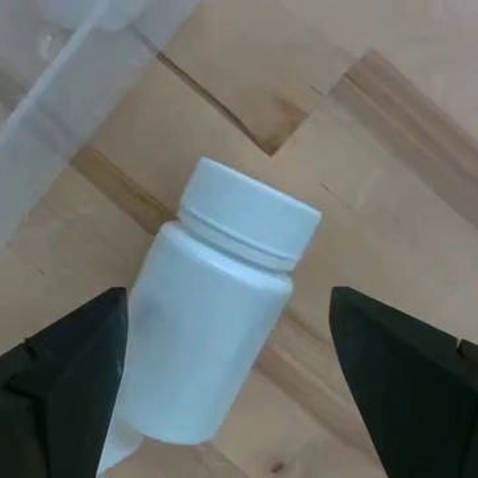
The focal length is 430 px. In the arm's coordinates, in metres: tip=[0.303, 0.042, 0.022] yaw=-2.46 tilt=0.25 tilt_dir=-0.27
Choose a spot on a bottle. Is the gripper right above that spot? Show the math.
Bottle: at (210, 292)
Going straight down, the gripper lands at: (239, 310)
Offset right in the picture ≈ -0.007 m
Offset up in the picture ≈ 0.006 m
Picture right, in the arm's axes = (cos(yaw), sin(yaw)) = (cos(-2.46), sin(-2.46)) = (-0.777, -0.630)
Picture up, in the arm's axes = (-sin(yaw), cos(yaw)) = (0.630, -0.777)
Move = offset right * picture right + offset up * picture up = -0.007 * (-0.777, -0.630) + 0.006 * (0.630, -0.777) = (0.009, 0.000) m
New position = tip + move = (0.303, 0.042) + (0.009, 0.000) = (0.312, 0.042) m
Distance to move = sqrt(0.009^2 + 0.000^2) = 0.009 m
Lined up (within 0.02 m)? 0.009 < 0.02, so yes
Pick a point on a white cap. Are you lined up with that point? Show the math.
White cap: at (251, 219)
Going straight down, the gripper lands at: (239, 310)
Offset right in the picture ≈ 0.002 m
Offset up in the picture ≈ 0.023 m
Picture right, in the arm's axes = (cos(yaw), sin(yaw)) = (cos(-2.46), sin(-2.46)) = (-0.777, -0.630)
Picture up, in the arm's axes = (-sin(yaw), cos(yaw)) = (0.630, -0.777)
Move = offset right * picture right + offset up * picture up = 0.002 * (-0.777, -0.630) + 0.023 * (0.630, -0.777) = (0.013, -0.019) m
New position = tip + move = (0.303, 0.042) + (0.013, -0.019) = (0.316, 0.023) m
Distance to move = sqrt(0.013^2 + (-0.019)^2) = 0.023 m
Lined up (within 0.02 m)? 0.023 >= 0.02, so no
